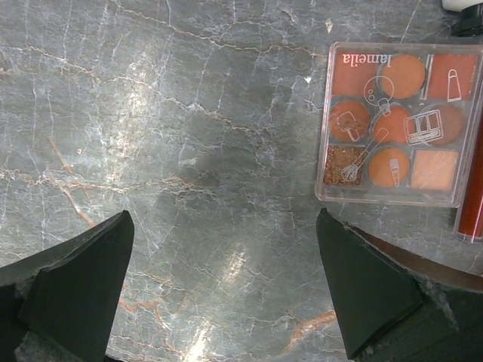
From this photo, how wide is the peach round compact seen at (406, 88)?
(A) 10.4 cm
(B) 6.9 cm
(B)
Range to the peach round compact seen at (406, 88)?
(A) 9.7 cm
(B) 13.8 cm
(B)
